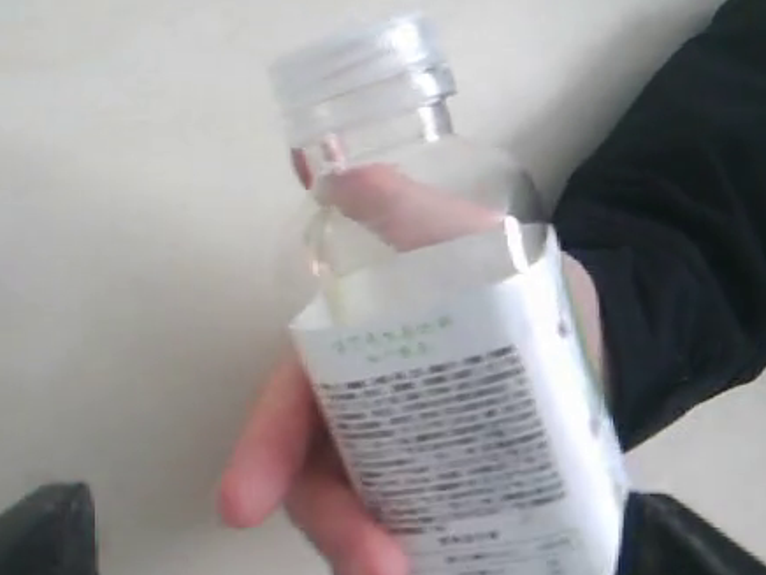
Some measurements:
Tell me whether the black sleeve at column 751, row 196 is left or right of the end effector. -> right
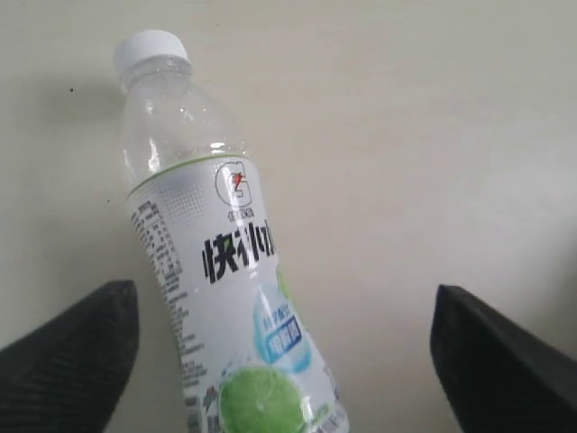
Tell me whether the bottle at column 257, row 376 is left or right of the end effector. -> left
